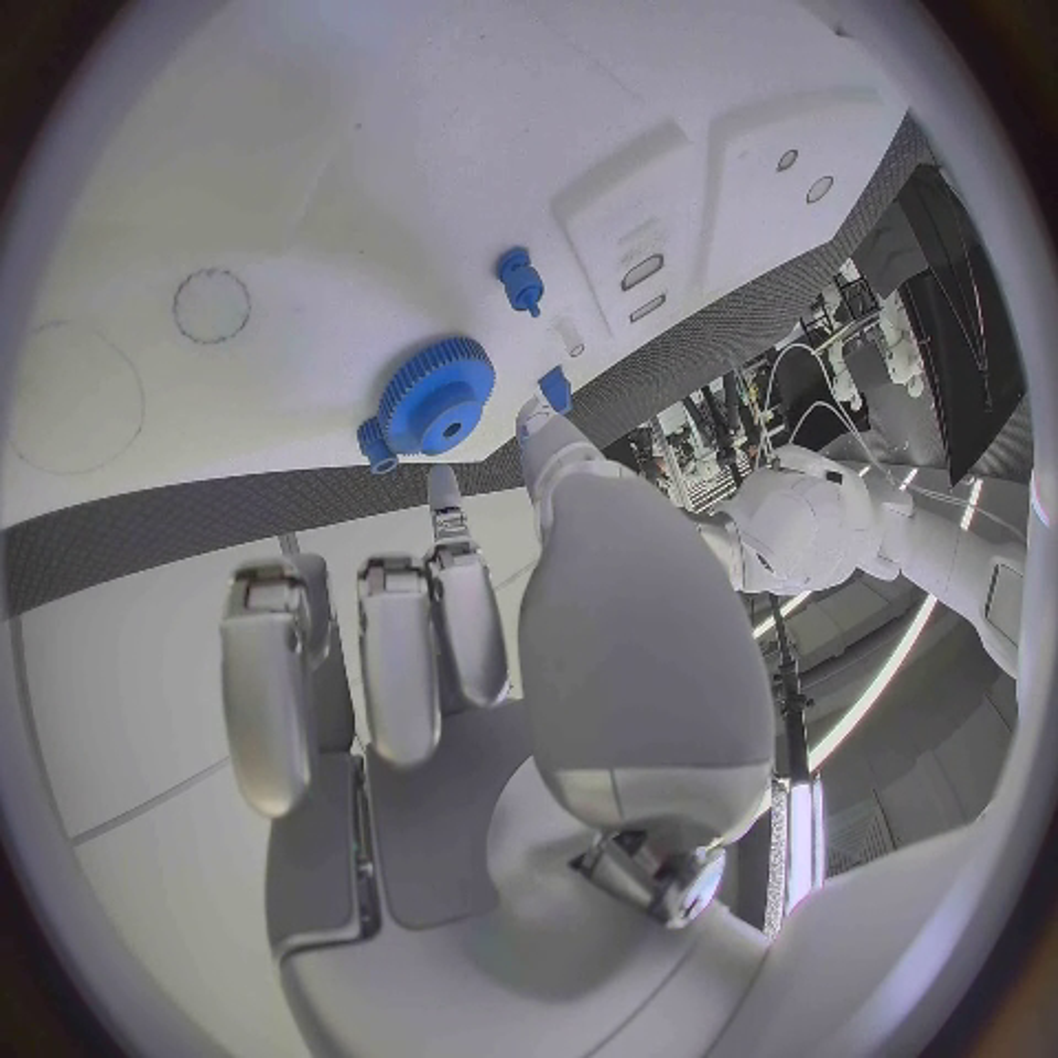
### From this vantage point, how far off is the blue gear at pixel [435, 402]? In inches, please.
Depth: 5.2 in.

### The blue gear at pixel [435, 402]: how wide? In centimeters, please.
It's about 5.9 cm across.

